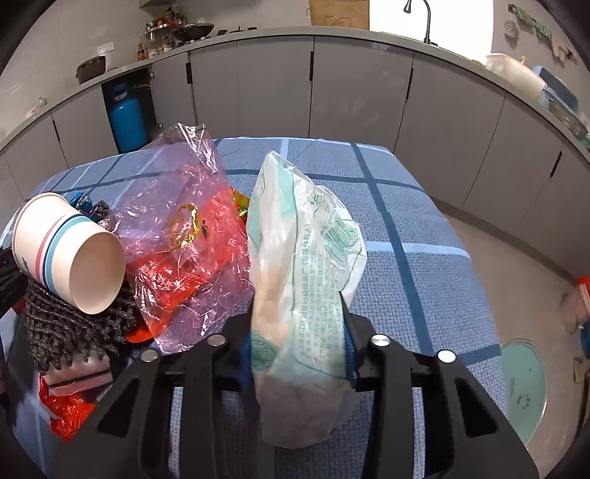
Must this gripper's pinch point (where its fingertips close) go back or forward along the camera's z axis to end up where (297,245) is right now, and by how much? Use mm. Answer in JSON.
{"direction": "back", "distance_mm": 36}

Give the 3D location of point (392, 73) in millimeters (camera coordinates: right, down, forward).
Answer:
(395, -685, 672)

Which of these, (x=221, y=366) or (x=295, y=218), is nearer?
(x=221, y=366)

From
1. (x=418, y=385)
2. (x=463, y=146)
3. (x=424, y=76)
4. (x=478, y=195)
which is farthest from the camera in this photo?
(x=478, y=195)

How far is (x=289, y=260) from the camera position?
0.299 feet

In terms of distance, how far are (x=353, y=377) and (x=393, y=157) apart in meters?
0.335

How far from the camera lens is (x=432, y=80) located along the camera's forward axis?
1.994 ft

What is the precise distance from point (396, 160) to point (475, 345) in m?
0.282

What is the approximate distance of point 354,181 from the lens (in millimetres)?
253

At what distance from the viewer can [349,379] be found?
7.3cm

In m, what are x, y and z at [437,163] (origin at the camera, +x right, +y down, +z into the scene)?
(0.648, -0.357, 0.846)

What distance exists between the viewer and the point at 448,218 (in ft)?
3.189

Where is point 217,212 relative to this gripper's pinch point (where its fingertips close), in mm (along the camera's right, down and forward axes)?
(-54, -56, 17)

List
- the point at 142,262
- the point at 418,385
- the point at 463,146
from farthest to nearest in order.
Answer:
1. the point at 463,146
2. the point at 142,262
3. the point at 418,385

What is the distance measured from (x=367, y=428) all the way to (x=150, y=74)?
203.0 centimetres

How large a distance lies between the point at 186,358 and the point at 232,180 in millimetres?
210

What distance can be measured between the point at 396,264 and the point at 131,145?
1945 mm

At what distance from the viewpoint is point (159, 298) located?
4.93 inches

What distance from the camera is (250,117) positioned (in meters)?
1.117

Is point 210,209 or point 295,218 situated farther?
point 210,209

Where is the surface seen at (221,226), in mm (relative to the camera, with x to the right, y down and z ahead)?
(-49, -11, 145)

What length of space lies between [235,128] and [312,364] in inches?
54.53

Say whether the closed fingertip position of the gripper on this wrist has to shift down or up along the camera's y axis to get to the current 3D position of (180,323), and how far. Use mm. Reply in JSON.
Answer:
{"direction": "down", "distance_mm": 19}

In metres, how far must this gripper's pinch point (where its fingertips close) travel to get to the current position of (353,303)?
0.045

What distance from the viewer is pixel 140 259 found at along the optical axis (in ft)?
0.417

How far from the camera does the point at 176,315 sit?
0.433 feet

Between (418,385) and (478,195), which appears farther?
(478,195)
